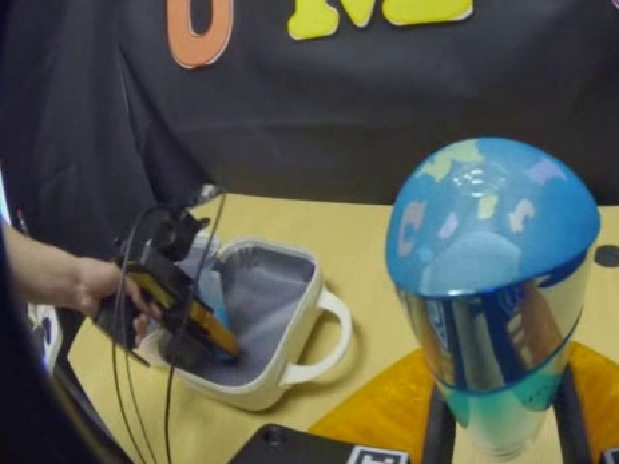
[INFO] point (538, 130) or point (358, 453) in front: point (358, 453)
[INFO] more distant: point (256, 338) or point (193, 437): point (256, 338)
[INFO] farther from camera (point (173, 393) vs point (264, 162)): point (264, 162)
